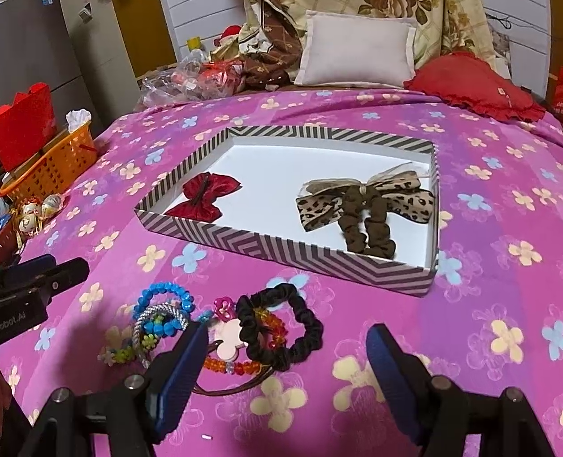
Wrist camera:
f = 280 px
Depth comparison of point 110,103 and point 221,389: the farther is point 110,103.
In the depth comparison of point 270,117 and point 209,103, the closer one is point 270,117.
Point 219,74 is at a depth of eighty-nine centimetres.
